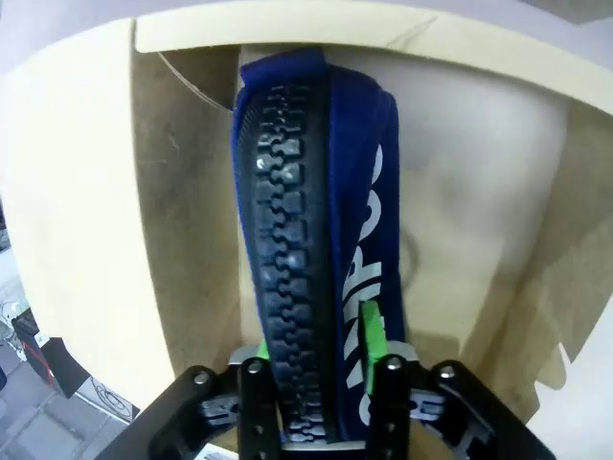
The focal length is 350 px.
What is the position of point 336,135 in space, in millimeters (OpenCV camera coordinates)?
(8, -27, 89)

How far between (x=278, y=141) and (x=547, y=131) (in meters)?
0.15

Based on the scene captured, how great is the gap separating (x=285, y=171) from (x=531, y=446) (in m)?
0.10

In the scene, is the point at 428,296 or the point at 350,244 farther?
the point at 428,296

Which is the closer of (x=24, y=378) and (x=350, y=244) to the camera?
(x=350, y=244)

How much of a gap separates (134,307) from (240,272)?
0.281 ft

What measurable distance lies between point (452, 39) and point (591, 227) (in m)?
0.10

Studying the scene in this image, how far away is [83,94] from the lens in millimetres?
116

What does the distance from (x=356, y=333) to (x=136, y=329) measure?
0.11 meters

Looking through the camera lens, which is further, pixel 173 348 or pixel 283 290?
pixel 173 348

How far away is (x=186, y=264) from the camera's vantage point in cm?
16.7

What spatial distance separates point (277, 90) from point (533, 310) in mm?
169

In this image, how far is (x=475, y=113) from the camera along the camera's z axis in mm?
154

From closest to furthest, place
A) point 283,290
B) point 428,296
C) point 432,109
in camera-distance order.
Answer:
point 283,290, point 432,109, point 428,296

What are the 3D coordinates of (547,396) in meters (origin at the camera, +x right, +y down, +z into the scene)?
(0.113, 0.075, 0.123)

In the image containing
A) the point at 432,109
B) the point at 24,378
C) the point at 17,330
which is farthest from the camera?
the point at 24,378

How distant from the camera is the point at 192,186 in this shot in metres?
0.16

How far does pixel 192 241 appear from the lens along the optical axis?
16.8cm

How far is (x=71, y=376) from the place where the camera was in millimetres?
1462

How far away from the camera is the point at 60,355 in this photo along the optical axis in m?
1.41

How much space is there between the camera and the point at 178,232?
0.16 m

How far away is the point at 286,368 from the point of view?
0.324ft

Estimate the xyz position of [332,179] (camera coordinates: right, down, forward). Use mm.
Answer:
(7, -15, 89)
